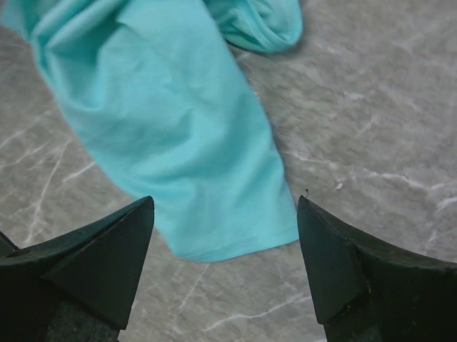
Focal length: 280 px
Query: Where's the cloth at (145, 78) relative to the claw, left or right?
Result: Left.
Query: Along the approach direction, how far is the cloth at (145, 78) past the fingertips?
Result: 5 in.
